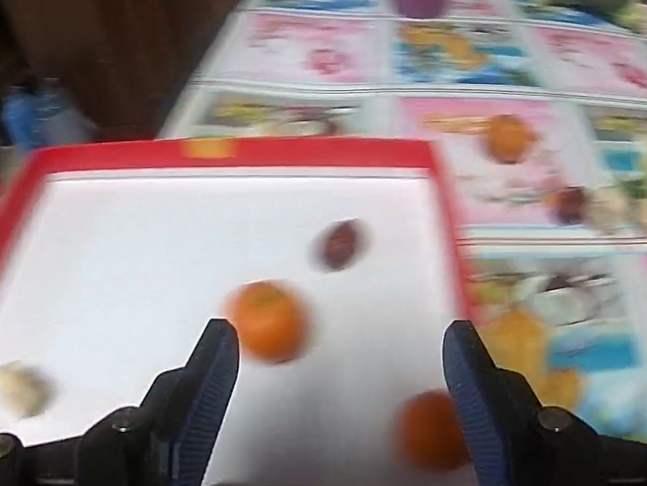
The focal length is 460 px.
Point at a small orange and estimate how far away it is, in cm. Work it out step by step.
Pixel: (268, 316)
Endpoints: (250, 283), (288, 360)
Span in pixels = √((288 − 250)² + (360 − 283)²) = 86 px
True span ≈ 3.6 cm
Depth = focal length × true span / span in pixels = 460 × 3.6 / 86 = 19.3 cm
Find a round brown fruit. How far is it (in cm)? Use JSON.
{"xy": [510, 140], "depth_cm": 27.9}
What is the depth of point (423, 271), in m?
0.233
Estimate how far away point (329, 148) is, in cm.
26.8
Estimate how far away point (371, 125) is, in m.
0.326
